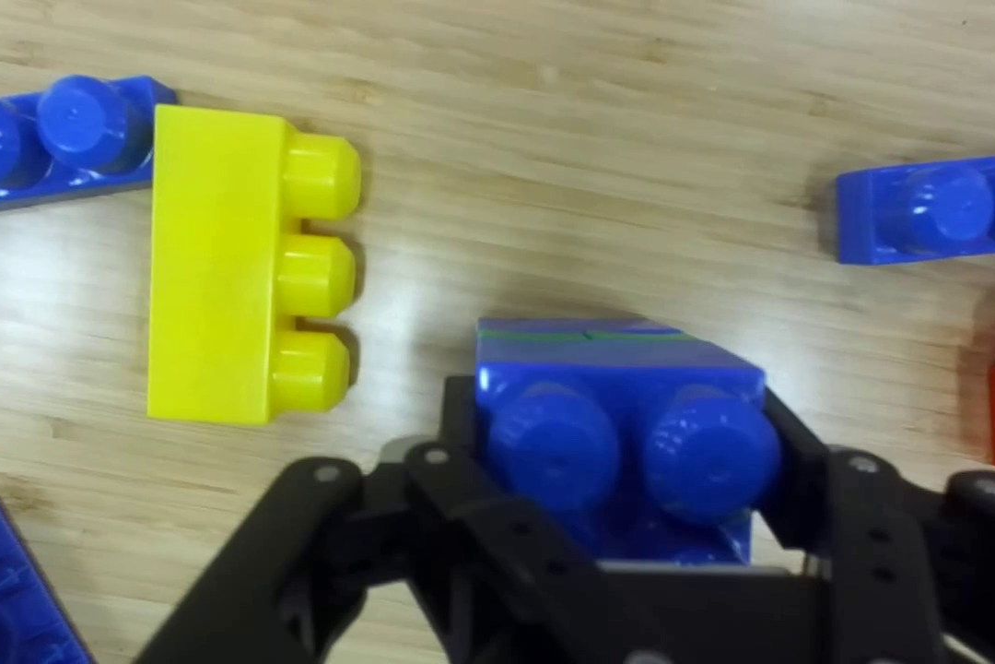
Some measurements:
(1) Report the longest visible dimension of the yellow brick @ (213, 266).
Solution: That's around 9.6 centimetres.
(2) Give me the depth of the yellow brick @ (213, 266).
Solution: Around 21.1 centimetres.
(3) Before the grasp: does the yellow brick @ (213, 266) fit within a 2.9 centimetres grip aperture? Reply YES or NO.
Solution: NO.
